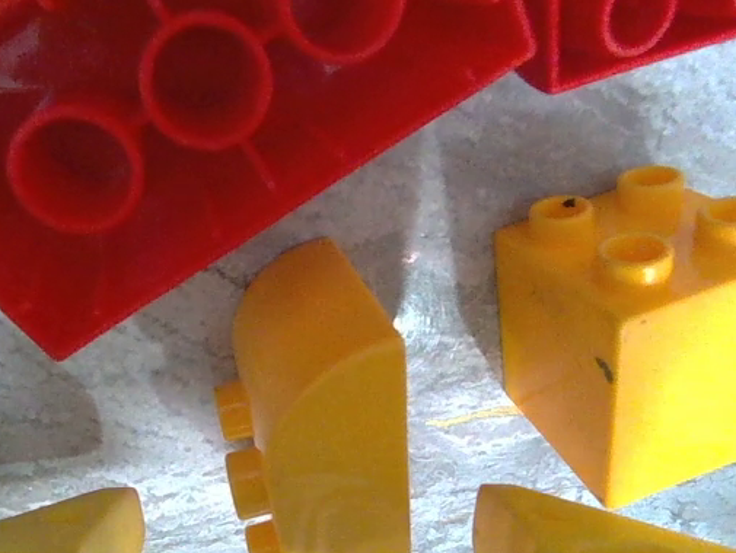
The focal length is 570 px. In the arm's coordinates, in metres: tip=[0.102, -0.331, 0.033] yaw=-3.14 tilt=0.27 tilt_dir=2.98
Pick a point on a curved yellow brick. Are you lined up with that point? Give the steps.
Curved yellow brick: at (327, 447)
Where the gripper would land: (305, 516)
Offset right in the picture: about -0.001 m
Offset up in the picture: about 0.025 m
Picture right, in the arm's axes = (cos(yaw), sin(yaw)) = (cos(-3.14), sin(-3.14)) = (-1.000, -0.002)
Picture up, in the arm's axes = (-sin(yaw), cos(yaw)) = (0.002, -1.000)
Move = offset right * picture right + offset up * picture up = -0.001 * (-1.000, -0.002) + 0.025 * (0.002, -1.000) = (0.001, -0.025) m
Goal = tip + move = (0.102, -0.331) + (0.001, -0.025) = (0.103, -0.356) m
Distance to move = sqrt(0.001^2 + (-0.025)^2) = 0.025 m
Lined up (within 0.02 m)? 0.025 >= 0.02, so no
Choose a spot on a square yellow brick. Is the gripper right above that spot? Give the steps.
Square yellow brick: at (625, 345)
Where the gripper would land: (305, 516)
Offset right in the picture: about 0.039 m
Offset up in the picture: about 0.034 m
Picture right, in the arm's axes = (cos(yaw), sin(yaw)) = (cos(-3.14), sin(-3.14)) = (-1.000, -0.002)
Picture up, in the arm's axes = (-sin(yaw), cos(yaw)) = (0.002, -1.000)
Move = offset right * picture right + offset up * picture up = 0.039 * (-1.000, -0.002) + 0.034 * (0.002, -1.000) = (-0.039, -0.034) m
Goal = tip + move = (0.102, -0.331) + (-0.039, -0.034) = (0.063, -0.365) m
Distance to move = sqrt((-0.039)^2 + (-0.034)^2) = 0.052 m
Lined up (within 0.02 m)? 0.052 >= 0.02, so no
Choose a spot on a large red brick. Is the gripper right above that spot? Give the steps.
Large red brick: at (188, 111)
Where the gripper would land: (305, 516)
Offset right in the picture: about -0.013 m
Offset up in the picture: about 0.063 m
Picture right, in the arm's axes = (cos(yaw), sin(yaw)) = (cos(-3.14), sin(-3.14)) = (-1.000, -0.002)
Picture up, in the arm's axes = (-sin(yaw), cos(yaw)) = (0.002, -1.000)
Move = offset right * picture right + offset up * picture up = -0.013 * (-1.000, -0.002) + 0.063 * (0.002, -1.000) = (0.013, -0.063) m
Goal = tip + move = (0.102, -0.331) + (0.013, -0.063) = (0.115, -0.394) m
Distance to move = sqrt(0.013^2 + (-0.063)^2) = 0.064 m
Lined up (within 0.02 m)? 0.064 >= 0.02, so no
